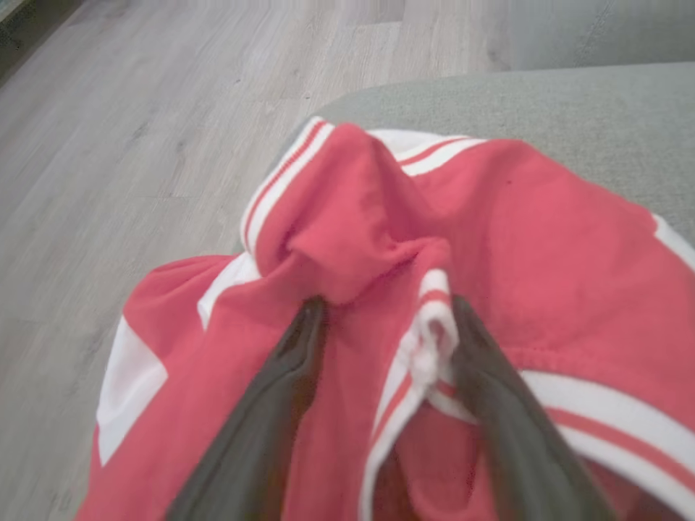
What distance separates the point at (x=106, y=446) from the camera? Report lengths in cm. Roughly 14.3 centimetres from the viewpoint.
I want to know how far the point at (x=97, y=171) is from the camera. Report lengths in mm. About 975 millimetres from the camera.
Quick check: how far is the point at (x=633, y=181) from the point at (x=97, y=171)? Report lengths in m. Looks like 1.150 metres.
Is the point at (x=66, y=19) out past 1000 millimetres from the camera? yep
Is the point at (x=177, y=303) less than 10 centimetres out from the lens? nope
